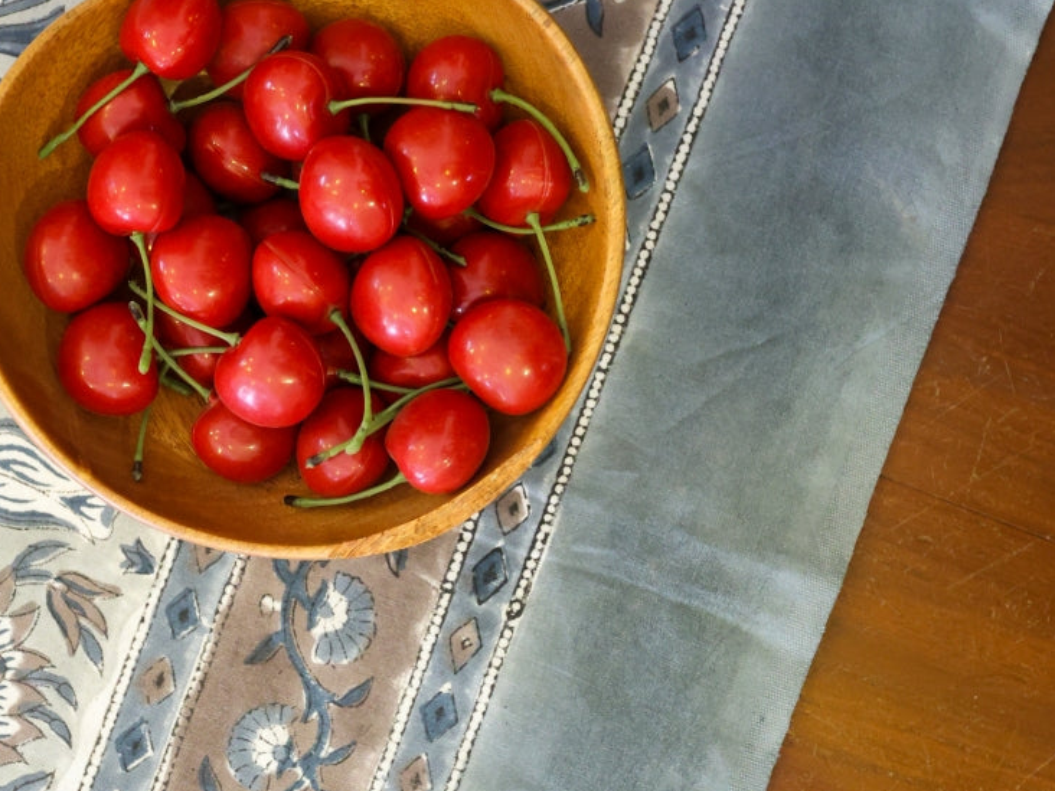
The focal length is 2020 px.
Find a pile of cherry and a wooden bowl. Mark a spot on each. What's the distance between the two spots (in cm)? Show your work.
Pile of cherry: at (312, 242), depth ≈ 47.3 cm
Wooden bowl: at (35, 185), depth ≈ 48.5 cm
Difference across the image ≈ 6.8 cm
Depth difference = 48.5 - 47.3 = 1.2 cm
Straight-line distance = sqrt(difference across the image^2 + depth difference^2) = sqrt(6.8^2 + 1.2^2) = 6.9 cm
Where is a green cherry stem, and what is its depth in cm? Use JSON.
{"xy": [551, 280], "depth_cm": 47.1}
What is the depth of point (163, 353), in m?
0.47
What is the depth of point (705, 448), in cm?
53.3
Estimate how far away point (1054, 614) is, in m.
0.52
